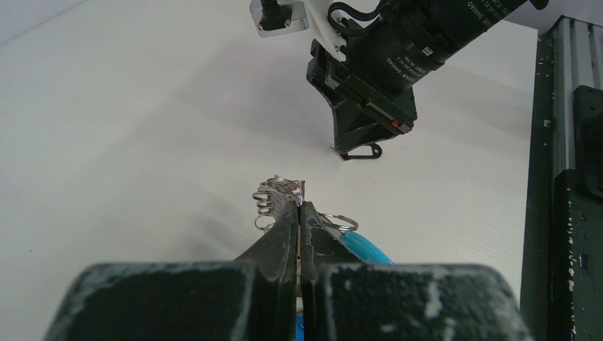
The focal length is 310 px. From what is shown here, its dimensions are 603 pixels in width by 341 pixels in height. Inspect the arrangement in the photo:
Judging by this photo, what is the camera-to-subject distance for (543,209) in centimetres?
33.6

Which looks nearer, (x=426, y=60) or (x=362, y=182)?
(x=426, y=60)

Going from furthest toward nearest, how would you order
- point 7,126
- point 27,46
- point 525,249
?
1. point 27,46
2. point 7,126
3. point 525,249

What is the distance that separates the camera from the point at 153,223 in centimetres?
28.9

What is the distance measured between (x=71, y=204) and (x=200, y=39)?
0.291 m

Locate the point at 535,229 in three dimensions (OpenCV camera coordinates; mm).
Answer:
(245, 59, 321)

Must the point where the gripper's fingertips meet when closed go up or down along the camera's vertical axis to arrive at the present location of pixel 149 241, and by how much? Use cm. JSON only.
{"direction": "down", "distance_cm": 4.5}

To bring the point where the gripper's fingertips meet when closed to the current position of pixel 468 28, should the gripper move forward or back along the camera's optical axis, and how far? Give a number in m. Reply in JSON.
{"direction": "forward", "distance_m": 0.039}

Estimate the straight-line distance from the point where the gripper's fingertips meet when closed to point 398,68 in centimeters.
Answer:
13.7

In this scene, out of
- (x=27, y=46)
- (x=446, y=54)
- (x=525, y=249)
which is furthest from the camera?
(x=27, y=46)

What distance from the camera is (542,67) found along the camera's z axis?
19.03 inches

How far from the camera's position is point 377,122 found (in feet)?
0.926

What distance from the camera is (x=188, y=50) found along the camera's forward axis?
44.1cm

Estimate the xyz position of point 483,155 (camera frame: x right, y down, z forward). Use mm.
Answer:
(211, -20, 359)

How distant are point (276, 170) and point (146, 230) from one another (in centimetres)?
13.8

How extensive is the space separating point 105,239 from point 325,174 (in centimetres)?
21.9

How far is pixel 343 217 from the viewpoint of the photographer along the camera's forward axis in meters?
0.303

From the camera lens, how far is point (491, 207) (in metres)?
0.321

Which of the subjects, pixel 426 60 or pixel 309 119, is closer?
pixel 426 60

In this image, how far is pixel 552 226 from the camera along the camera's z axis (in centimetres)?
32.3

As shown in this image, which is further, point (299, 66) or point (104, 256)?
point (299, 66)

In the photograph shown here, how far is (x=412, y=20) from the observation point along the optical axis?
20.0cm

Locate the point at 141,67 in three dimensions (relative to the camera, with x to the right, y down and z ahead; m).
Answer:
(-0.221, -0.143, 0.414)

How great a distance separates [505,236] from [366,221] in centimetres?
14.0

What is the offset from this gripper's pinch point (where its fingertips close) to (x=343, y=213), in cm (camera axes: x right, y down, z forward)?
(4.1, 2.3, 15.7)

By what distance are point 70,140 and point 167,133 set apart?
0.105 m

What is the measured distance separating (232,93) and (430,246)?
293 millimetres
